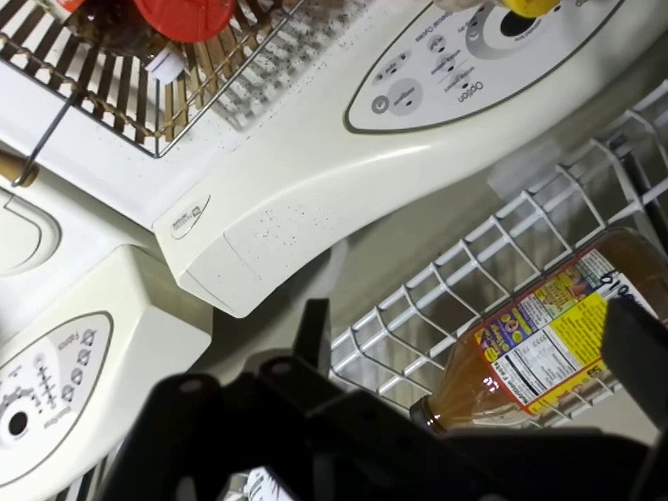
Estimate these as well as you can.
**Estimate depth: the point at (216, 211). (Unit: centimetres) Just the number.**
56.7

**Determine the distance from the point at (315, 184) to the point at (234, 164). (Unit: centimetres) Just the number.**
10.6

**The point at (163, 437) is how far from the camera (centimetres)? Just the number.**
9.4

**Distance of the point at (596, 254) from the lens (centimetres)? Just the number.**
29.6

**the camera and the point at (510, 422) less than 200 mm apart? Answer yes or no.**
No.

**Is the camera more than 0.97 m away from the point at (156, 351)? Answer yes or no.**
No.

